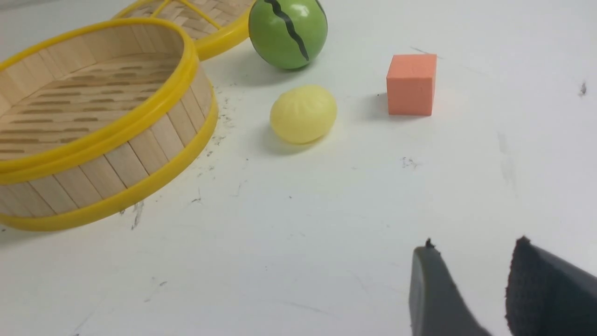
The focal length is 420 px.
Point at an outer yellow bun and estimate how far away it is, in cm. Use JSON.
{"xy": [303, 108], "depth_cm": 31.0}
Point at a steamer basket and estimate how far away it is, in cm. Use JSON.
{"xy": [108, 108], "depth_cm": 38.4}
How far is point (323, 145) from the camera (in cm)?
32.7
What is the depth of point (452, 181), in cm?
27.3
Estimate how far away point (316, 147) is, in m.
0.328
